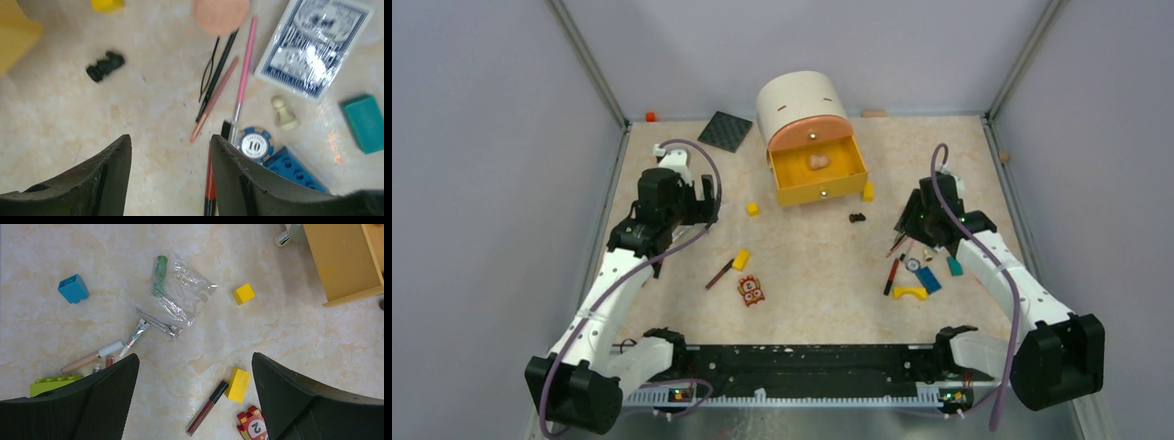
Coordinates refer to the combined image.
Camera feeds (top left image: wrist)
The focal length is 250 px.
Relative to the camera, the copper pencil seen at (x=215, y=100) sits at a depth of 26.8cm.
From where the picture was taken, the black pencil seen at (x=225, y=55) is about 25.6cm away.
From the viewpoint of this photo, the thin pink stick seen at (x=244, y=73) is 25.3cm away.
